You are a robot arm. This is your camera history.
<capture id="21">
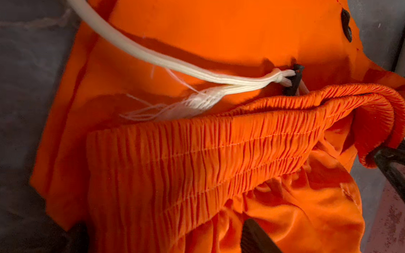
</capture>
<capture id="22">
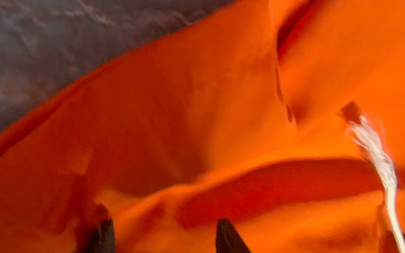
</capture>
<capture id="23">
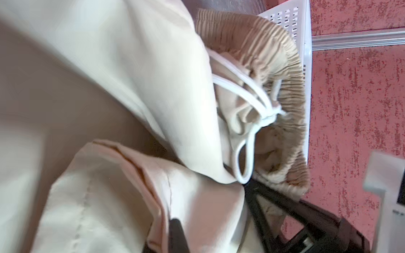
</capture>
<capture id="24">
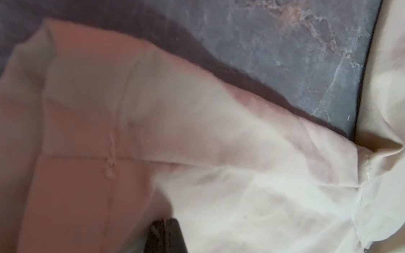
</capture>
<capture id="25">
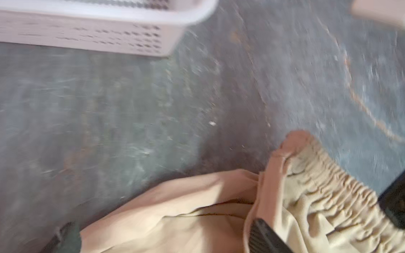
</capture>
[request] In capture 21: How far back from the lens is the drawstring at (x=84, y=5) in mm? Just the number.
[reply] 71
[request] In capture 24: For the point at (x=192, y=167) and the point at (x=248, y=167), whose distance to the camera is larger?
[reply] point at (x=248, y=167)
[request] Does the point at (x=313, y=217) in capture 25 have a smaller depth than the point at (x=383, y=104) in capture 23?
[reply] Yes.
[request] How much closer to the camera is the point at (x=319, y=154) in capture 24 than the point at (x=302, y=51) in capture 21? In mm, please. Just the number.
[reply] 41
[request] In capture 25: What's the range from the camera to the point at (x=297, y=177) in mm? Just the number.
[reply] 219
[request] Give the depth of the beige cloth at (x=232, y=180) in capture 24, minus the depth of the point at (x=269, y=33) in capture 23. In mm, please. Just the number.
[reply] -65
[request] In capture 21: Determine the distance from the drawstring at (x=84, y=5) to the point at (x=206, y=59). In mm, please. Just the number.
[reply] 69
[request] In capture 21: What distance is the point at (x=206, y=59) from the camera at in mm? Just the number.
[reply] 127
